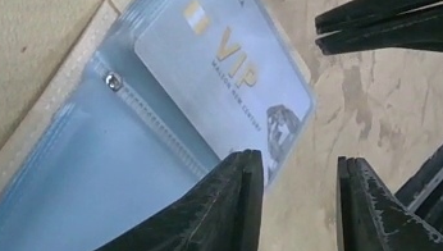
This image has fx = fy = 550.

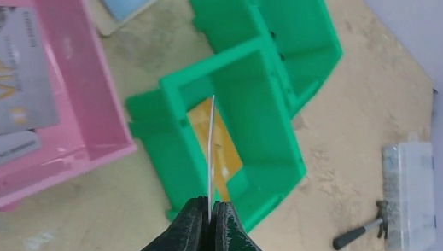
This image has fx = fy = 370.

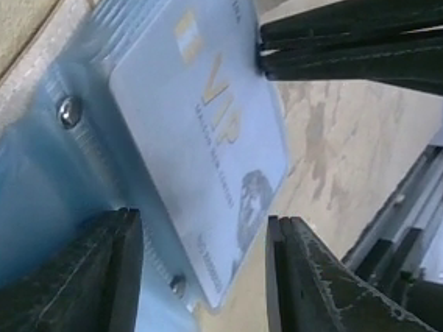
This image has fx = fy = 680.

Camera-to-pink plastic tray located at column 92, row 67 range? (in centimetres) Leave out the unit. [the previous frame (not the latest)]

24.5

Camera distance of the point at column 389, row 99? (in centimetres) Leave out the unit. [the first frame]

35.8

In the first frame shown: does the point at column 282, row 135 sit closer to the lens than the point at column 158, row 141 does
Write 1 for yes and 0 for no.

0

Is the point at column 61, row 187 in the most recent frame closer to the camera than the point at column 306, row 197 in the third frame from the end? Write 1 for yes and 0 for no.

1

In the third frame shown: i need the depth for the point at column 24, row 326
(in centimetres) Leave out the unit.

8.4

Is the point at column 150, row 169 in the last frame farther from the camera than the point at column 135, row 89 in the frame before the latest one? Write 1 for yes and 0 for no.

0

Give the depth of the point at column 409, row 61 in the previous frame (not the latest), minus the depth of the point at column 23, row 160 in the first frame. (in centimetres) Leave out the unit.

61.3

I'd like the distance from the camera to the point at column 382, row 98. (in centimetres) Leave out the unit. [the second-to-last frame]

67.3

